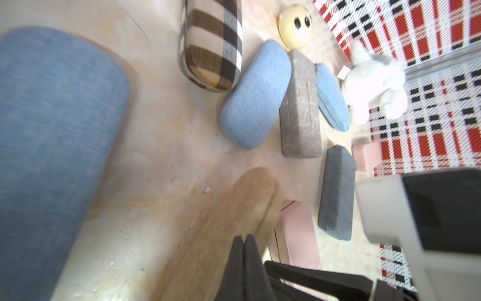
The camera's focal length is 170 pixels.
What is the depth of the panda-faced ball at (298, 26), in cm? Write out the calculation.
Real span ≈ 5.8 cm
Opposite edges: (278, 26), (312, 26)
Span in the image = 312 − 278 = 34 px
Depth = focal length × real span ÷ span in the image = 170 × 5.8 ÷ 34 = 29.0 cm
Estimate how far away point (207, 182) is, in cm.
17.6
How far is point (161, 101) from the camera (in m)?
0.16
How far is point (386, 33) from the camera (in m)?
0.53
